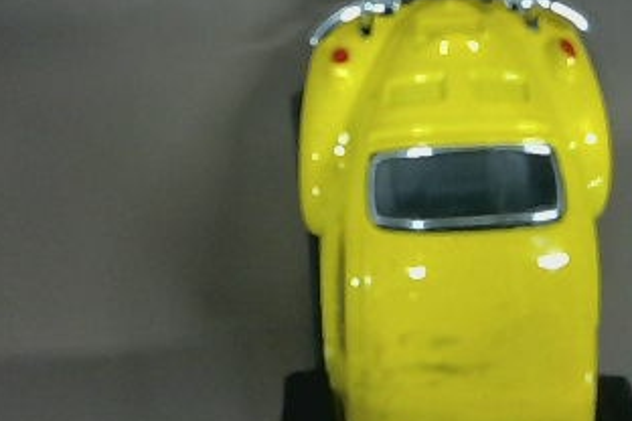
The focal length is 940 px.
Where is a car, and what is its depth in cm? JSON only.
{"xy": [454, 136], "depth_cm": 13.3}
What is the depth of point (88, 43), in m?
0.15
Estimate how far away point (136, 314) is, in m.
0.17
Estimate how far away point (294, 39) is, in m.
0.15
